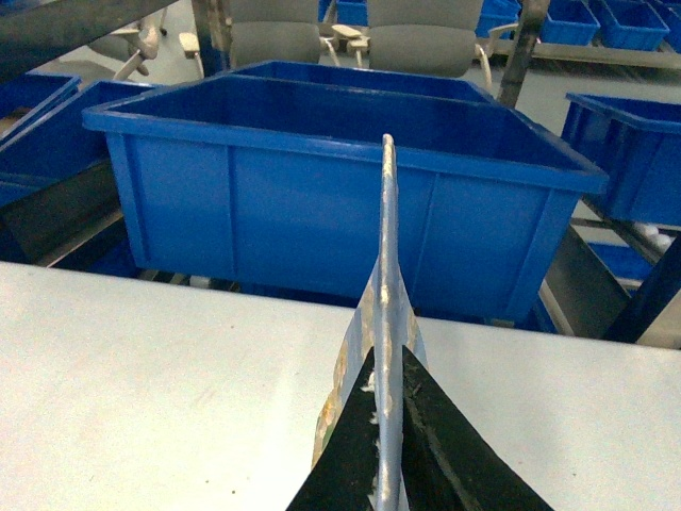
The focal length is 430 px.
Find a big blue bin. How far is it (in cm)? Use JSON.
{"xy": [344, 77], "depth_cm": 98.0}
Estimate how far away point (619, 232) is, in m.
0.80
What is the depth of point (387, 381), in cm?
7.9
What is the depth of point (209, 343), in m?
0.35
